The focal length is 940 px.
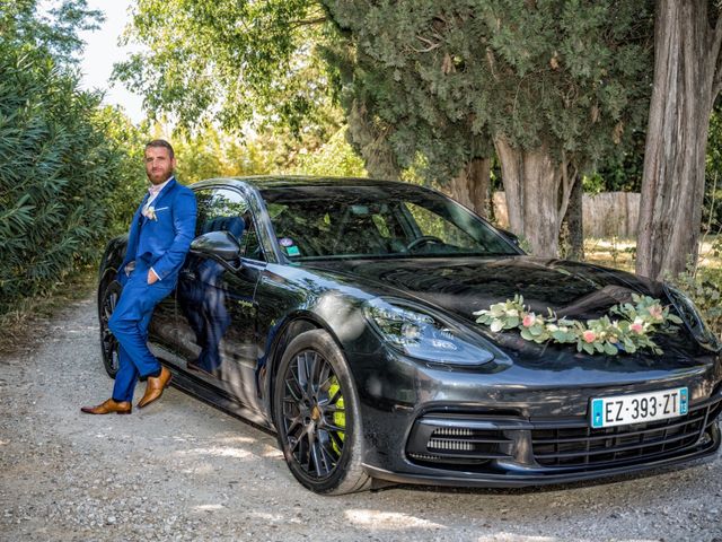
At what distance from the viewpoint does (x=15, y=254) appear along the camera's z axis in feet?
27.9

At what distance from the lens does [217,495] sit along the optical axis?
4.50 m

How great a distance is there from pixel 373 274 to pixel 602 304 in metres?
1.12

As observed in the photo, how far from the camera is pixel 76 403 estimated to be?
642 centimetres

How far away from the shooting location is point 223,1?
15172 millimetres

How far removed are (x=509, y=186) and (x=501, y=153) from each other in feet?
1.35

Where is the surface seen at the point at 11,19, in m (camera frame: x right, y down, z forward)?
(-6.36, -4.57, 17.16)

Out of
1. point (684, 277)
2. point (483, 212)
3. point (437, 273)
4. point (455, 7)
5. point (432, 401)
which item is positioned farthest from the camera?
point (483, 212)

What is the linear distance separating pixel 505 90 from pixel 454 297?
19.2ft

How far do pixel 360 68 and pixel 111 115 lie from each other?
648cm

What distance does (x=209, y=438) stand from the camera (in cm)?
551

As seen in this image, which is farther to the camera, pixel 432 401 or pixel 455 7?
pixel 455 7

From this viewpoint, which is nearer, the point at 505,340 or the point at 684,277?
the point at 505,340

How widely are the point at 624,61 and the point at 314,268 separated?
18.4 ft

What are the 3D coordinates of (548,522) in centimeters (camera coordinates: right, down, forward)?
(82, 110, 413)

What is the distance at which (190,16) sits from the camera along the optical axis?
51.2 feet

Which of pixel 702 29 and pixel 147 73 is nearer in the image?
pixel 702 29

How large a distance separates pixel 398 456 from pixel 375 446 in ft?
0.41

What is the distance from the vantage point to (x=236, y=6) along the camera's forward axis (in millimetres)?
15141

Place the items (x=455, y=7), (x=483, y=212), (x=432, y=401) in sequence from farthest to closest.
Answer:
(x=483, y=212)
(x=455, y=7)
(x=432, y=401)

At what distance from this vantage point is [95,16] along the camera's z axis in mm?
29812

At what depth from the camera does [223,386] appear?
208 inches

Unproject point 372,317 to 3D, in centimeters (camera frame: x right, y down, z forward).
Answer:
(5, 21, 416)
